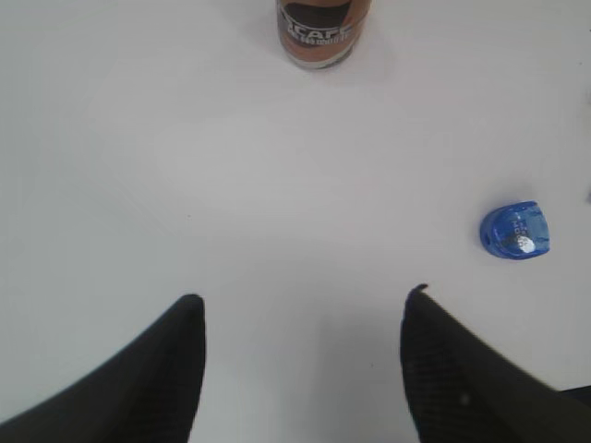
- forward distance from the jaw tips along the tool axis to the blue translucent pencil sharpener at (513, 231): 17.2cm
- fingertip distance (the brown bottle at (319, 29)): 19.2cm
- the blue translucent pencil sharpener at (513, 231) left or right of hand: right
